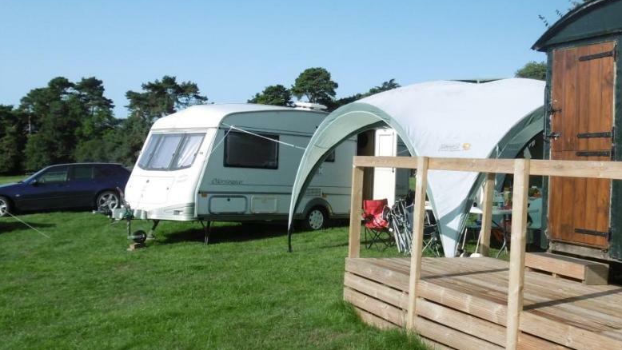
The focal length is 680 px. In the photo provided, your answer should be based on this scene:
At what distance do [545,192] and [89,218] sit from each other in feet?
39.0

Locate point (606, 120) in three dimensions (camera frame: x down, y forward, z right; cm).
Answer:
(-51, 603, 274)

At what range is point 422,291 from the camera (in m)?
5.08

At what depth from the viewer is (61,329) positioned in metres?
6.56

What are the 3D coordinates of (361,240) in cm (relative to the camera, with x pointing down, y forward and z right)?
(115, 1175, 89)

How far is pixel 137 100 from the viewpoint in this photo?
47596 mm

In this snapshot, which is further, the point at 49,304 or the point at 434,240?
the point at 434,240

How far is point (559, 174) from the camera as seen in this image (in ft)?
12.8

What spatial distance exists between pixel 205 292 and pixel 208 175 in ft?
14.6

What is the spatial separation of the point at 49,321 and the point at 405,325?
3.72 m

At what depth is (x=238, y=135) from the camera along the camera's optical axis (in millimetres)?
12468

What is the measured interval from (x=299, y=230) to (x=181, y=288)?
5.38 m

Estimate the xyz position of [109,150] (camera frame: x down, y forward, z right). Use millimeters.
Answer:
(-1292, 37772, -10732)

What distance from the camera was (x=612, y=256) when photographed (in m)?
5.85

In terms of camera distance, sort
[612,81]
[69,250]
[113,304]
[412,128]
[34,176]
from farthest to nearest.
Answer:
[34,176], [69,250], [412,128], [113,304], [612,81]

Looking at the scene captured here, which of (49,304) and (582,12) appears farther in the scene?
(49,304)

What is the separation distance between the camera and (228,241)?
12.4 meters

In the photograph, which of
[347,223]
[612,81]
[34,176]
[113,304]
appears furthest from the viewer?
[34,176]

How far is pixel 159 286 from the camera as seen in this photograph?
8.37 m

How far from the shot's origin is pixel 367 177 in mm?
13971

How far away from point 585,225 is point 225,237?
26.7ft

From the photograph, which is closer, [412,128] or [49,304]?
[49,304]

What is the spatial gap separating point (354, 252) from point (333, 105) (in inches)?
1466
